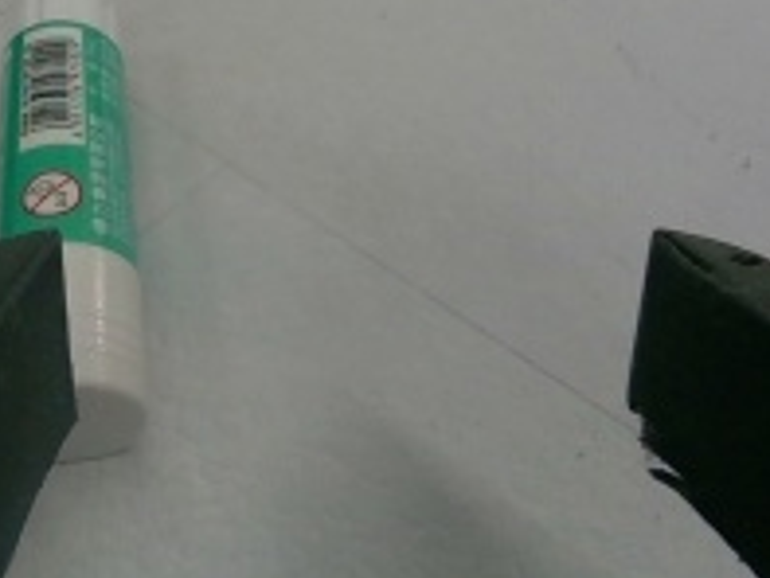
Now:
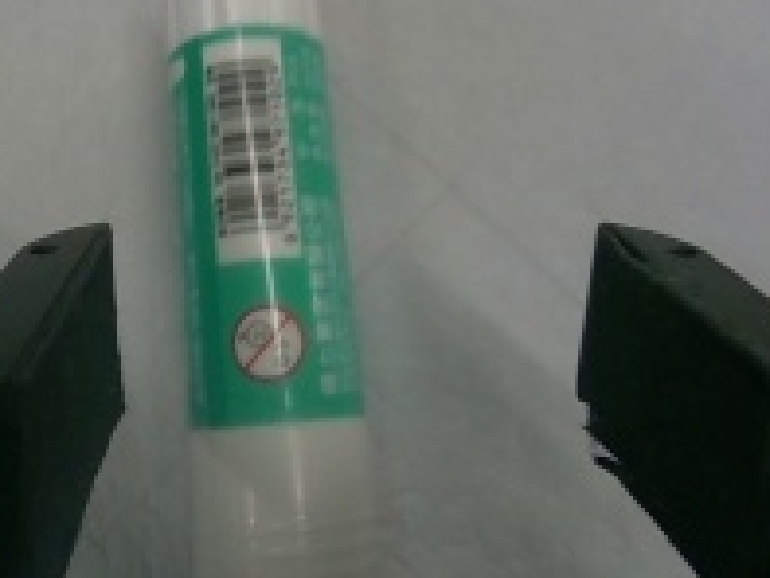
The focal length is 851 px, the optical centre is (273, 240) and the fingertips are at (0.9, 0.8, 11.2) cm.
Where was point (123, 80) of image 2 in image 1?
out of view
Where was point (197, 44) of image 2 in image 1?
[21, 36]
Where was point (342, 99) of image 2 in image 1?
[143, 110]
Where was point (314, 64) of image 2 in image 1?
[110, 52]
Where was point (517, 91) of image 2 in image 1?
[278, 105]
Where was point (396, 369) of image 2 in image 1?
[179, 281]
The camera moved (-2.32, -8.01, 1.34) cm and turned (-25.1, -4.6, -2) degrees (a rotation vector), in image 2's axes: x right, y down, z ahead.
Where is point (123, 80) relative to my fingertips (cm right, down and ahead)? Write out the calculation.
Match in image 1: out of view, so can't triangulate
Depth by eye ≈ 14.6 cm
Right of the camera = (x − centre x) × depth / focal length = (123 − 273) × 14.6 / 851 = -2.6 cm
Down from the camera = (y − centre y) × depth / focal length = (80 − 240) × 14.6 / 851 = -2.7 cm
Offset = (right, down, depth) − fingertips = (-2.6, -2.7, 14.6) − (0.9, 0.8, 11.2) = (-3.5, -3.5, 3.4) cm
Between the fingers? no
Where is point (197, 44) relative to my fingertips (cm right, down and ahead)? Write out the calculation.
Match in image 1: (21, 36)
Lens distortion: small
With the camera's turn undone = (21, 36) rotated by (25.1, 4.6, 2) degrees = (60, -438)
Parallax in y = -438 − 44 = -482 px
Pixels from centre = -438 − 240 = -678 px
Depth = (focal length × move down − pixels from centre × move ahead) / parallax = (851 × (-8.01) − (-678) × 1.34) / (-482) = (-6816.51 − (-908.52)) / (-482) = -5907.99 / (-482) = 12.3 cm
Right of the camera = (x − centre x) × depth / focal length = (197 − 273) × 12.3 / 851 = -1.1 cm
Down from the camera = (y − centre y) × depth / focal length = (44 − 240) × 12.3 / 851 = -2.8 cm
Offset = (right, down, depth) − fingertips = (-1.1, -2.8, 12.3) − (0.9, 0.8, 11.2) = (-2.0, -3.6, 1.1) cm
Between the fingers? no
